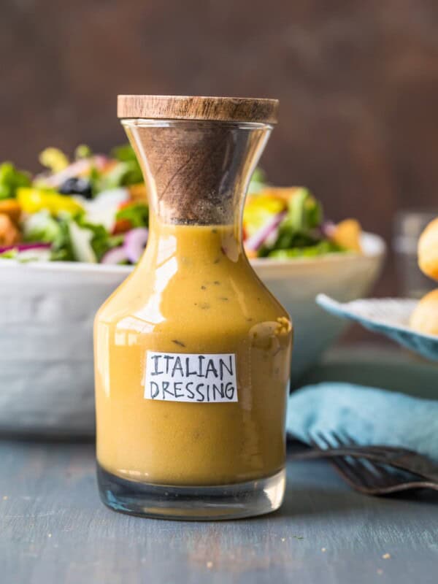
What's the depth to the wooden lid?
Answer:
approx. 0.521 m
Can you tell how far the point at <48, 393> is from the camera?
Answer:
approx. 0.639 m
Give me the depth of the yellow bell pepper piece near <46, 201>.
Answer:
approx. 0.702 m
Quick one: depth of the red onion slice near <264, 232>?
Answer:
approx. 0.722 m
From where the camera is, is the point at <39, 442> the more distant one compared to the glass carafe?
Answer:
yes
Depth of the point at <219, 473> from the viewer?
Answer:
approx. 0.540 m
Find the distance between the wooden lid near <198, 109> and the glass carafe near <194, 326>.
Answer:
approx. 0.079 m
